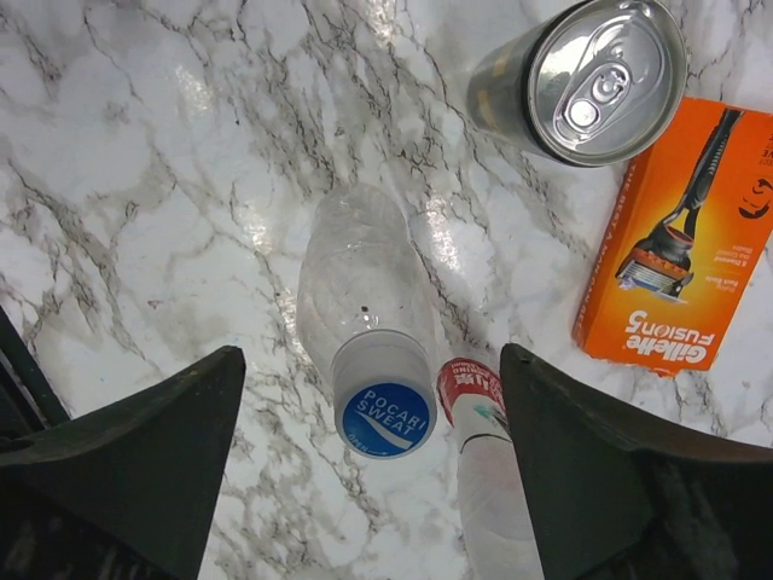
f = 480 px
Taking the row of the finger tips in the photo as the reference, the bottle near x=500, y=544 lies below it.
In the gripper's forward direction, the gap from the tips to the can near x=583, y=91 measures 7.6 centimetres.
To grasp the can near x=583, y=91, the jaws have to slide right.
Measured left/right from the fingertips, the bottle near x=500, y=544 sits 5.3 centimetres to the right.
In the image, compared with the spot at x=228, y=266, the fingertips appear lower.
